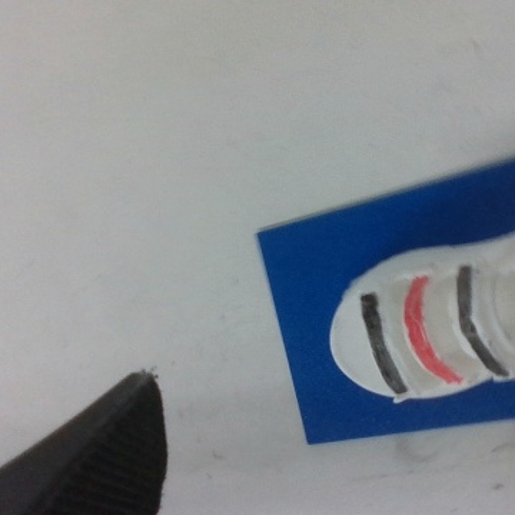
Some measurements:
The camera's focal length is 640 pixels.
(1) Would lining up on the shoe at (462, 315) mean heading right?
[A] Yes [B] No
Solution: A
